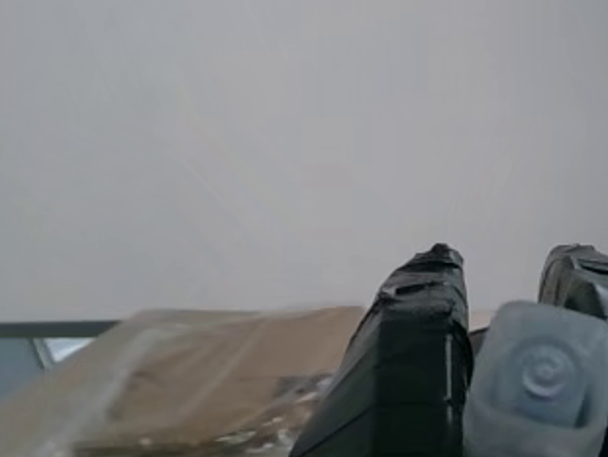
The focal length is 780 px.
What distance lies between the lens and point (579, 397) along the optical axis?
0.061 m

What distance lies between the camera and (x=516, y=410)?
61mm

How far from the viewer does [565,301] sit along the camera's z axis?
0.268 feet

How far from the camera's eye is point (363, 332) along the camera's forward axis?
0.076 metres

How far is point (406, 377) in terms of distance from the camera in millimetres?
66
